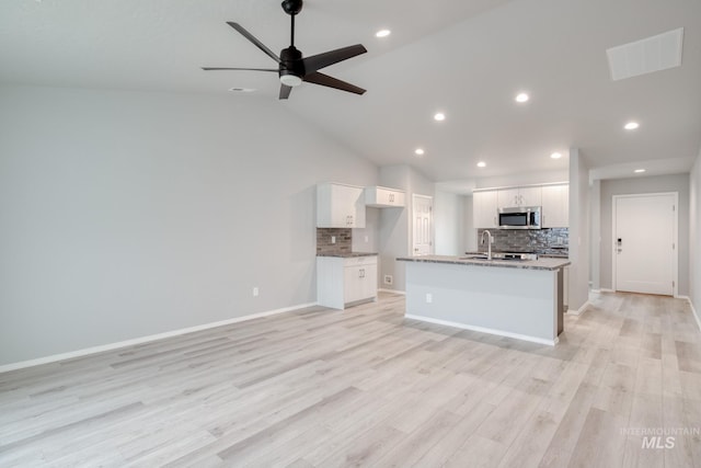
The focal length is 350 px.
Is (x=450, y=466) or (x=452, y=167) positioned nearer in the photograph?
(x=450, y=466)

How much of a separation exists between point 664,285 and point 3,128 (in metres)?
10.5

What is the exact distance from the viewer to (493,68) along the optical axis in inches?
154

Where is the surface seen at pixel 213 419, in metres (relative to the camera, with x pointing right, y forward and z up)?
(-0.96, 2.46, -1.30)

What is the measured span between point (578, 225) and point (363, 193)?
3.57 meters

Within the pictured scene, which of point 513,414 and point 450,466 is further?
point 513,414

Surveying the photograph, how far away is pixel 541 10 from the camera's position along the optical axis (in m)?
3.11

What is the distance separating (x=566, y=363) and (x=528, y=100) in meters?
3.08

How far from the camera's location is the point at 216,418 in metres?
2.48

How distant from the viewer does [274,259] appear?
5516 mm

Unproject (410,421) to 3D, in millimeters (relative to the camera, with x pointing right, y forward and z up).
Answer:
(409, 2412, -1285)

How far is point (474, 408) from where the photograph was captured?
2590 millimetres

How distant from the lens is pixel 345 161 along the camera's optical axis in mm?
6727

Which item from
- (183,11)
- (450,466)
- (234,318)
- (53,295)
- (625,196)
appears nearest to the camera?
(450,466)

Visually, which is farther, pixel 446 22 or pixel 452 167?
pixel 452 167

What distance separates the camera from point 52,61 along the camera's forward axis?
9.78ft

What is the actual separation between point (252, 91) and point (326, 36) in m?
1.84

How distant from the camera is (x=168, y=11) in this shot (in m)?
2.46

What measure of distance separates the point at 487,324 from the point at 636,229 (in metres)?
5.30

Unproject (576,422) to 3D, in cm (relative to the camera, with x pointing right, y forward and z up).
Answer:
(154, 239, -128)

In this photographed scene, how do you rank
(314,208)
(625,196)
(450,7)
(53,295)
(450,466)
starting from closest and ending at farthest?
(450,466)
(450,7)
(53,295)
(314,208)
(625,196)

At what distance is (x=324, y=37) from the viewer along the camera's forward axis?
325cm

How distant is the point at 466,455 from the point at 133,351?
140 inches
